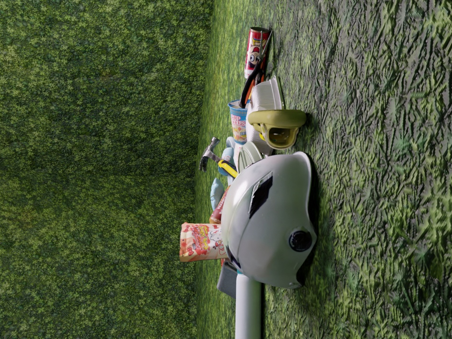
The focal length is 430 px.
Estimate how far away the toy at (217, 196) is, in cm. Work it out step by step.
Edges: (218, 178), (212, 211)
Actual size across the view ≈ 11.1 cm
Size in the image = √((218 - 212)² + (211 - 178)²) = 34 px
Distance = focal length · actual size / size in the image = 430 · 11.1 / 34 = 140.4 cm
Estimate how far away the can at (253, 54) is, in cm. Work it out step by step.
Edges: (263, 27), (244, 77)
Actual size across the view ≈ 14.4 cm
Size in the image = √((263 - 244)² + (77 - 27)²) = 53 px
Distance = focal length · actual size / size in the image = 430 · 14.4 / 53 = 116.8 cm
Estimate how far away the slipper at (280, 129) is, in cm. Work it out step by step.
Edges: (247, 120), (306, 120)
Actual size across the view ≈ 11.8 cm
Size in the image = 306 - 247 = 59 px
Distance = focal length · actual size / size in the image = 430 · 11.8 / 59 = 86.0 cm
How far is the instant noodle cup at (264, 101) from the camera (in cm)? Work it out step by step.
Edges: (275, 76), (257, 147)
Actual size across the view ≈ 17.8 cm
Size in the image = √((275 - 257)² + (147 - 76)²) = 73 px
Distance = focal length · actual size / size in the image = 430 · 17.8 / 73 = 104.8 cm
